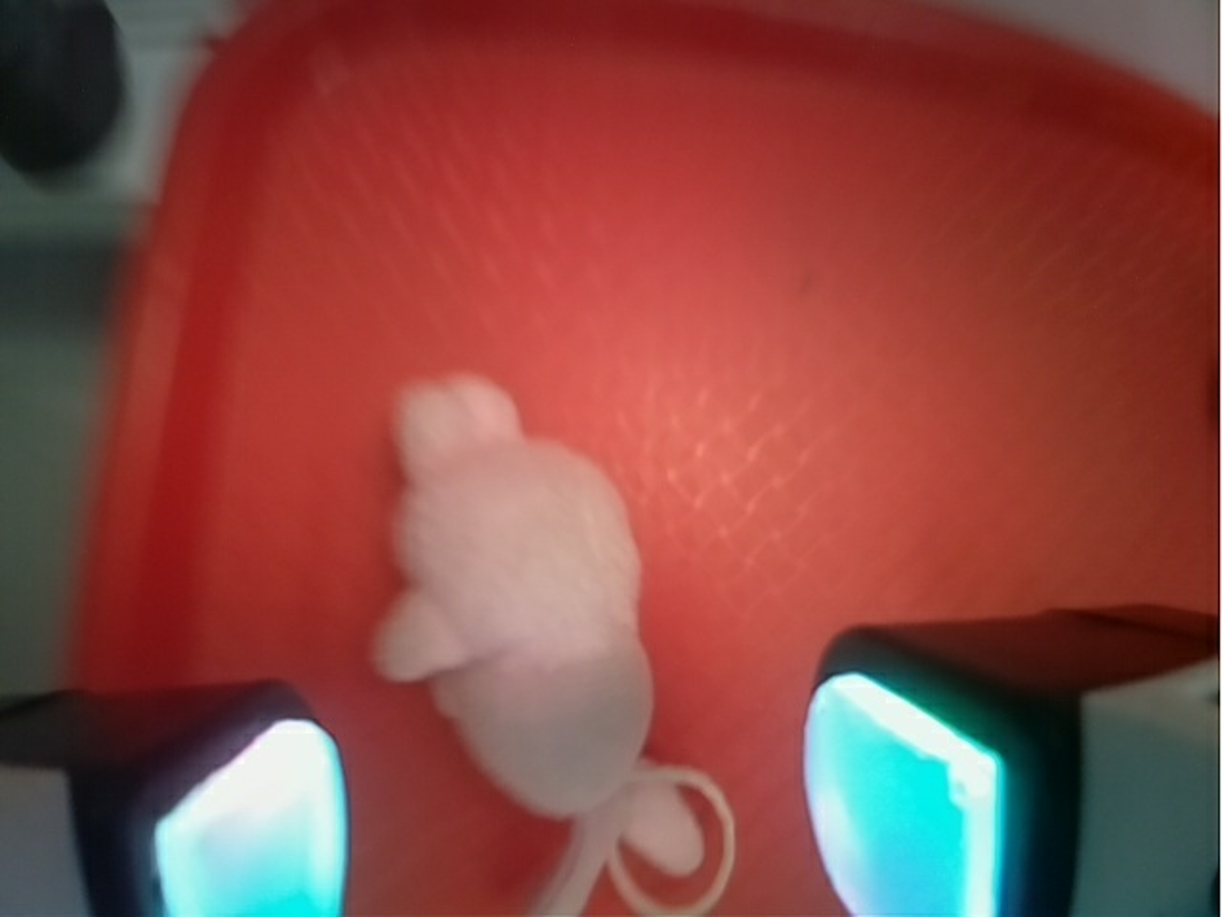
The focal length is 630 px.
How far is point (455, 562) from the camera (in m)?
0.103
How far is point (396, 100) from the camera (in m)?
0.141
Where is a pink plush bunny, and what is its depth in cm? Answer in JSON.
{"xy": [516, 616], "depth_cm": 10.2}
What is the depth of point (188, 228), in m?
0.126
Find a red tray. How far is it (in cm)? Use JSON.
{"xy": [854, 276], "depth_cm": 14.6}
